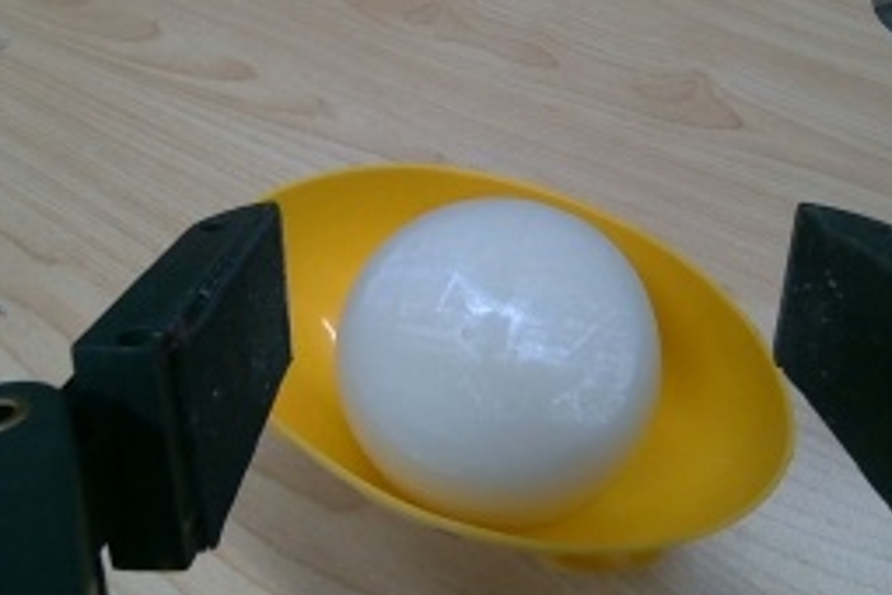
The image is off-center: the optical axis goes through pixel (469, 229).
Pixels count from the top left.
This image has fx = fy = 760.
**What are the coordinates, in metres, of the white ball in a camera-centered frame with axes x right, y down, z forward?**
0.006, 0.018, 0.145

